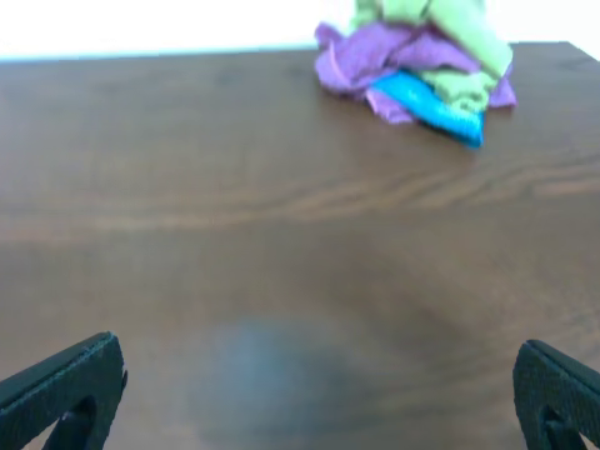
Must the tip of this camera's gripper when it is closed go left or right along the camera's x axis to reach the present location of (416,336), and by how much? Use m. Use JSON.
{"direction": "right", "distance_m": 0.072}

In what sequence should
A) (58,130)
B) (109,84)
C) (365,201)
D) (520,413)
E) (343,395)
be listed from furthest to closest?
(109,84) > (58,130) > (365,201) > (343,395) > (520,413)

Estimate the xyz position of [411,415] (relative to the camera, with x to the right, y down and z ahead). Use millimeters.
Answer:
(63, 107, 224)

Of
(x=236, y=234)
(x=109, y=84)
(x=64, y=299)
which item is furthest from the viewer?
(x=109, y=84)

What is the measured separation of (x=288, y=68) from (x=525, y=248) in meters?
0.369

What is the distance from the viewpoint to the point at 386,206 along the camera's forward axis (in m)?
0.345

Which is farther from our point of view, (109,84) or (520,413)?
(109,84)

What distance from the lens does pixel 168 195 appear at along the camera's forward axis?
351 mm

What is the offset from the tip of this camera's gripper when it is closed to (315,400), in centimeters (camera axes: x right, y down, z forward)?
(0.6, 6.5, 13.5)

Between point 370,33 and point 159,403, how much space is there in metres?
0.397

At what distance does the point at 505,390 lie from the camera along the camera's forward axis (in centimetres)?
23.3

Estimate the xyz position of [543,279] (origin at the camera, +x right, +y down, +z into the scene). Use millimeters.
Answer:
(180, 40, 292)

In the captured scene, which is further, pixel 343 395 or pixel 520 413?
pixel 343 395

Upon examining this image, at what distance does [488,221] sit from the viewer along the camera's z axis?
334mm

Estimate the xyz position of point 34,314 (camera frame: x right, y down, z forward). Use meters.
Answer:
(-0.172, 0.058, 0.267)

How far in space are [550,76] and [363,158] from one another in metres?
0.338

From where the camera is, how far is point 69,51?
1.851 feet

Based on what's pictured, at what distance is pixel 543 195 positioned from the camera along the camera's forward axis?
1.175 feet

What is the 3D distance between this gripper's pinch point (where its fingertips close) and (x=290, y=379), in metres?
0.155

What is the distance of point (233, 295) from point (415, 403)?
13.4 centimetres

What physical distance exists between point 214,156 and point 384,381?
25.6 centimetres

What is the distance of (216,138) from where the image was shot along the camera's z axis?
41.2cm

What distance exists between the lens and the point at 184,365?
0.801ft

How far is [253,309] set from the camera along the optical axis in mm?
272

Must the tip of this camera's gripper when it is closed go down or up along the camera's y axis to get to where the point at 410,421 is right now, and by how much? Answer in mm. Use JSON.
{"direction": "down", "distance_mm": 75}

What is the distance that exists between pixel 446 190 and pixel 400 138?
3.45 inches
